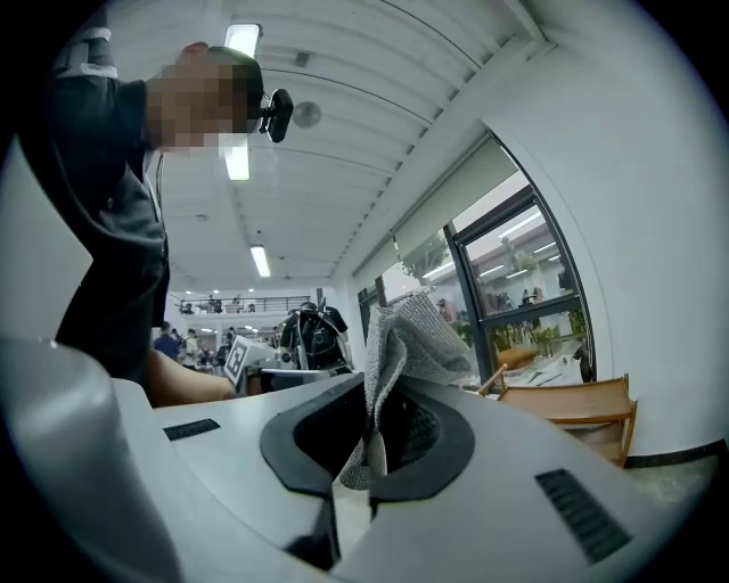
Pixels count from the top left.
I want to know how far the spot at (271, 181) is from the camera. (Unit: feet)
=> 5.1ft
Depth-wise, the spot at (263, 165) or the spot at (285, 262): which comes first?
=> the spot at (263, 165)
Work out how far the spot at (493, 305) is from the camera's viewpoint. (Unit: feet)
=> 4.3ft
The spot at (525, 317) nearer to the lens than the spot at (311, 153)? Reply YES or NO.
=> YES
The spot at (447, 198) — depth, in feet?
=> 5.1ft
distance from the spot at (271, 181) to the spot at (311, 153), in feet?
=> 1.9ft
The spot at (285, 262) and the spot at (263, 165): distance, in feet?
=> 7.2ft
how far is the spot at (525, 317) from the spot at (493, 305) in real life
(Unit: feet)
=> 1.0ft
